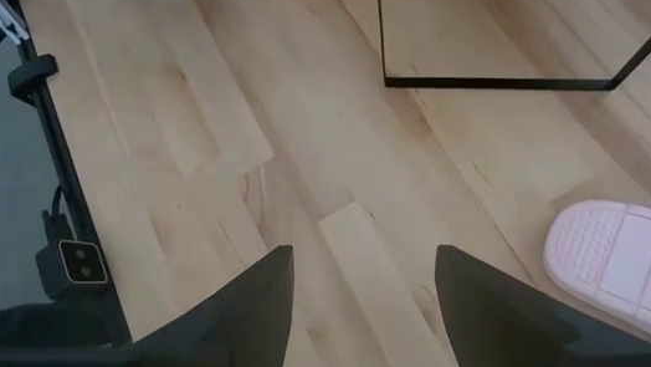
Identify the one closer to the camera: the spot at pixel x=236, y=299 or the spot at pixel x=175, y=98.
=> spot at pixel x=236, y=299
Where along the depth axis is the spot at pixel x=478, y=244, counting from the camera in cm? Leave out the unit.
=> 34.2
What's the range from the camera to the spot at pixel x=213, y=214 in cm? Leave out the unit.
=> 39.5
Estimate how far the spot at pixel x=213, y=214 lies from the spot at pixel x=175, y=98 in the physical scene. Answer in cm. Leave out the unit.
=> 14.1
